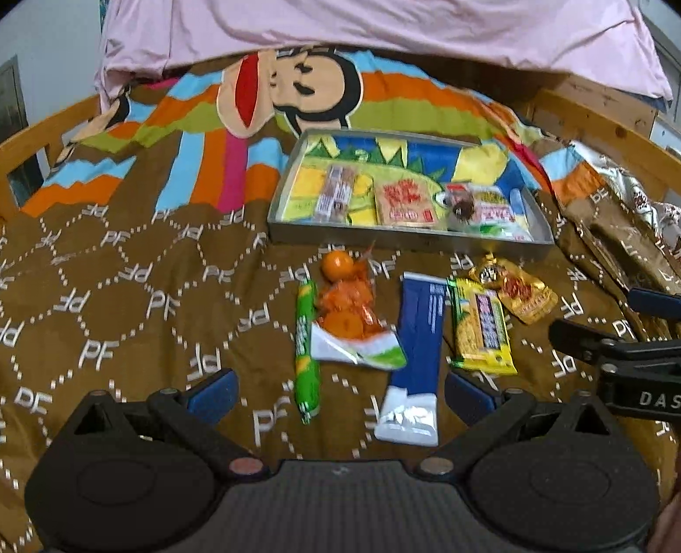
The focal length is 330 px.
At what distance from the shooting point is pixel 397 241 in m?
0.37

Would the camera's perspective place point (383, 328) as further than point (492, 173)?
No

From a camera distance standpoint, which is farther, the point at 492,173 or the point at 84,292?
the point at 492,173

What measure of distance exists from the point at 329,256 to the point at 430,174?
26.8cm

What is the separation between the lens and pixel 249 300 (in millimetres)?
294

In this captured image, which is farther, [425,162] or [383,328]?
[425,162]

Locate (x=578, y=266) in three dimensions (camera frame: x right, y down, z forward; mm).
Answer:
(311, -18, 341)

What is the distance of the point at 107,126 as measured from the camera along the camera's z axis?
509mm

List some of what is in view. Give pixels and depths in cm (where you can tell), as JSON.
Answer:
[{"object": "blue-and-white tube-shaped pack", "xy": [416, 353], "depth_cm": 25.5}, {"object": "shallow metal tray", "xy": [409, 239], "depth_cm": 36.1}, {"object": "brown patterned bedspread", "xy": [120, 296], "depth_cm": 24.6}, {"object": "yellow noodle packet", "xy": [483, 331], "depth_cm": 26.5}, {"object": "wooden bed rail", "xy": [42, 138]}, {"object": "gold sachet", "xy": [521, 291], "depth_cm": 30.5}]

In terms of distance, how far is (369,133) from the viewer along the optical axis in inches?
20.58

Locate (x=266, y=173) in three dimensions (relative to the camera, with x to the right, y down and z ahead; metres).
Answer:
(-0.101, -0.142, 0.421)

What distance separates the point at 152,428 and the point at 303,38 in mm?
777

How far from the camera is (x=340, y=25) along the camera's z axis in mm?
583

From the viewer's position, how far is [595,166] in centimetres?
41.4

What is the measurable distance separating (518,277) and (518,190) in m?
0.20

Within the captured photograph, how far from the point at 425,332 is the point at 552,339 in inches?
4.95

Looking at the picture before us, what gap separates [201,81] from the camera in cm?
56.6

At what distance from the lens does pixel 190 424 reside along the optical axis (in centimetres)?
7.1
